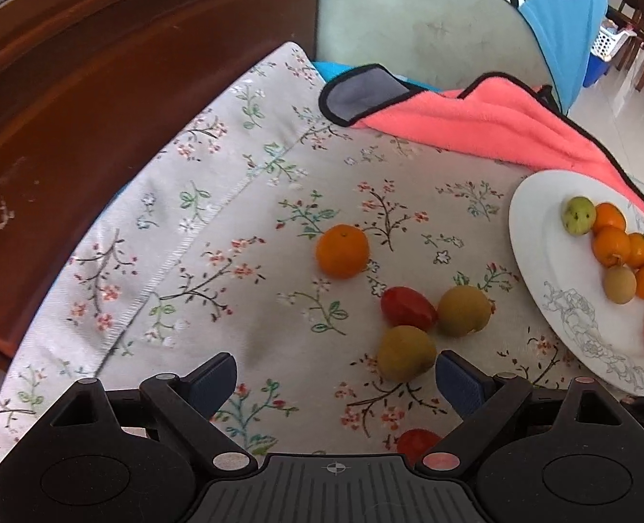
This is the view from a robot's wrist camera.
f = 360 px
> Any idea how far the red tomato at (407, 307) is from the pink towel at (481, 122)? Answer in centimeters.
19.4cm
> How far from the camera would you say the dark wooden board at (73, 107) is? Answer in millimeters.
147mm
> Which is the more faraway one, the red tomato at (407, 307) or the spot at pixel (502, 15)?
The spot at pixel (502, 15)
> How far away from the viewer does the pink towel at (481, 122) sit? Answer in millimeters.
269mm
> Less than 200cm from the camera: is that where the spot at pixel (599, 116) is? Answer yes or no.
Yes
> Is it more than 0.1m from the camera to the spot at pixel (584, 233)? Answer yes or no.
Yes
